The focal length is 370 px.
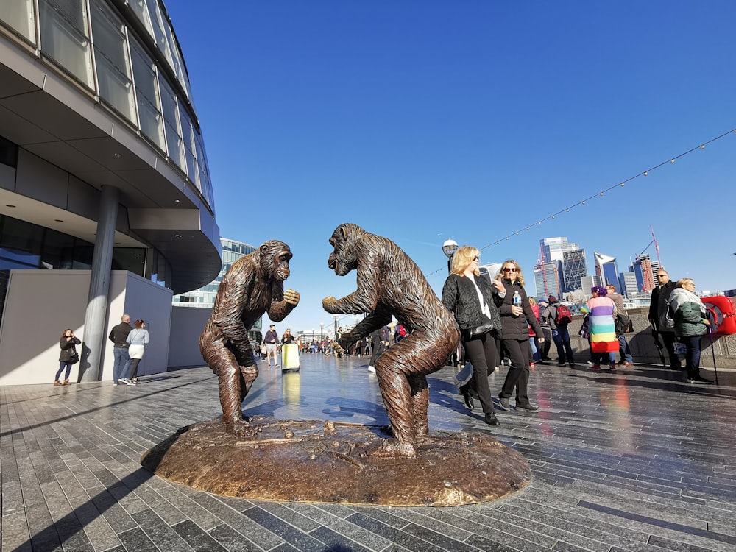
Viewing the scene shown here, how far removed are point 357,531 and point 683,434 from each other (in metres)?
3.36

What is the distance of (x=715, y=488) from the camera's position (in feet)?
7.27

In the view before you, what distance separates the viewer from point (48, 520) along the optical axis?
201 centimetres

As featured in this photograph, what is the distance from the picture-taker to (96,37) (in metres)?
9.67

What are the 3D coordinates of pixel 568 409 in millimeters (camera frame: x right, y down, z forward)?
(2576, 1716, 4742)

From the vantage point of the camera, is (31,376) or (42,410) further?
(31,376)

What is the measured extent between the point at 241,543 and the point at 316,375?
965 centimetres

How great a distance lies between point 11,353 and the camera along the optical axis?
36.3 ft

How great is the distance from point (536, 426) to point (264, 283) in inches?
127

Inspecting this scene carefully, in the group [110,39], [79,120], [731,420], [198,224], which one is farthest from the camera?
[198,224]

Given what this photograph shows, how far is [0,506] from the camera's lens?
87.7 inches

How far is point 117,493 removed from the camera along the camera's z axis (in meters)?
2.37

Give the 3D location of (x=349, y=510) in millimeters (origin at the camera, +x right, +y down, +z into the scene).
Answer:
(-103, 1282, 2020)

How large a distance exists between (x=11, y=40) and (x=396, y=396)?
32.0 feet

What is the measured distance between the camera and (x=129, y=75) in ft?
35.5

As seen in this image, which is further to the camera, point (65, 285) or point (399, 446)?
point (65, 285)

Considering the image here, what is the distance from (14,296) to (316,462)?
13.8 m

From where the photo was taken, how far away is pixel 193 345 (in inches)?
800

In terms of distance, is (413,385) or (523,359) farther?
(523,359)

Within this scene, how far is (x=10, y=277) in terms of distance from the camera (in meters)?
11.4

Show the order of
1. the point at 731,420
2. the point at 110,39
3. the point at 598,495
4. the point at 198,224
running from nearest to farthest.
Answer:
the point at 598,495, the point at 731,420, the point at 110,39, the point at 198,224

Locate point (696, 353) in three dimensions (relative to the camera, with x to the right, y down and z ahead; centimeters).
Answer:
(558, 132, 627)

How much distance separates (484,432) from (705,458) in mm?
1657
